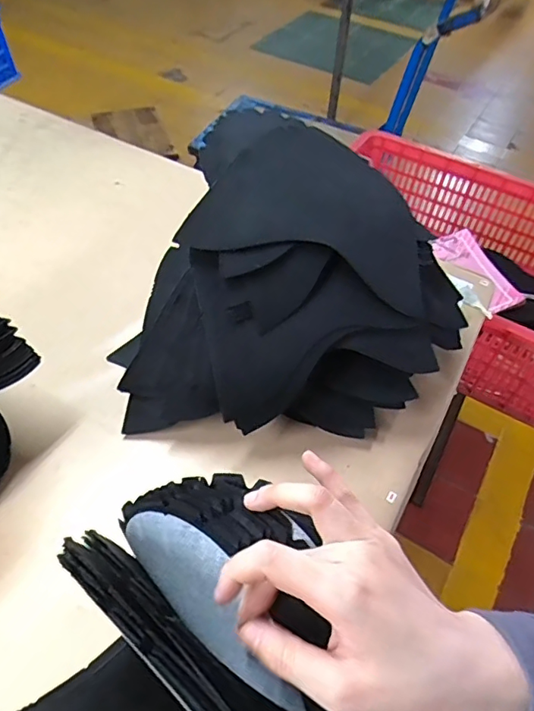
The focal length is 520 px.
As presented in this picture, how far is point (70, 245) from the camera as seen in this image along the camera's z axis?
2.434ft

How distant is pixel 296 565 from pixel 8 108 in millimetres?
999

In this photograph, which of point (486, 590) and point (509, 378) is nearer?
point (509, 378)

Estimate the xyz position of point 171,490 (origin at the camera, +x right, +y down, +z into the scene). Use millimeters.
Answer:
(-61, 87, 332)

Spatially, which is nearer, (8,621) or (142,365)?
(8,621)

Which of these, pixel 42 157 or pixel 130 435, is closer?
pixel 130 435

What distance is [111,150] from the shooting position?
865 mm

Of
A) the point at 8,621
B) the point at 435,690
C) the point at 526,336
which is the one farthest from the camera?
the point at 526,336

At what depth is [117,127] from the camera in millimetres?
1340

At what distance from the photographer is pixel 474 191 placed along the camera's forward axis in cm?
107.9

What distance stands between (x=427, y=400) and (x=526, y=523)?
0.900 metres

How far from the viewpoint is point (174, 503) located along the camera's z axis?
12.67 inches

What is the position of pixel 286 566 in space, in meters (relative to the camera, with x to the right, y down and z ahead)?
(0.010, 0.104, 0.254)

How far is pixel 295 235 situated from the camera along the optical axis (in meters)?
0.504

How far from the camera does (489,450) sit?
1.425 meters

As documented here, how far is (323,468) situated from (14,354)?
331mm

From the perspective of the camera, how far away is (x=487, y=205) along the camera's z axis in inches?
42.38

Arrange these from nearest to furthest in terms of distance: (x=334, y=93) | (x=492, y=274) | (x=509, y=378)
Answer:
(x=509, y=378)
(x=492, y=274)
(x=334, y=93)

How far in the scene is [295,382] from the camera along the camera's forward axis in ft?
1.643

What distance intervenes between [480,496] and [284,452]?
0.982 meters

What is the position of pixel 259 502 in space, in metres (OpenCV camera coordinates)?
(-0.005, 0.085, 0.298)

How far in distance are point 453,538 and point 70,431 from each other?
1.108 meters

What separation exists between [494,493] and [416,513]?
7.94 inches
